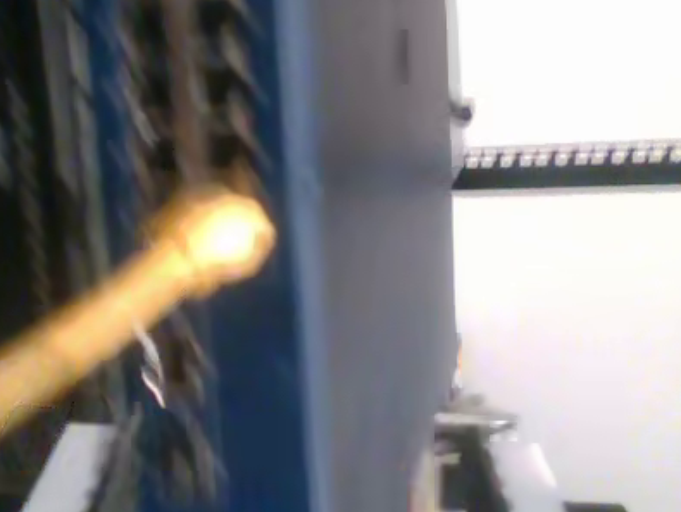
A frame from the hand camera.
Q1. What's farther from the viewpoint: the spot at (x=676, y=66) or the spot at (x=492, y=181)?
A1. The spot at (x=676, y=66).

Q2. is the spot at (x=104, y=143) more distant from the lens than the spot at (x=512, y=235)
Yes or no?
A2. No.

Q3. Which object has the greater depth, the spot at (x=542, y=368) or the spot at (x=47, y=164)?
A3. The spot at (x=542, y=368).

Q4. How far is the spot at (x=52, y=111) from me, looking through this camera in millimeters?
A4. ~214 millimetres.

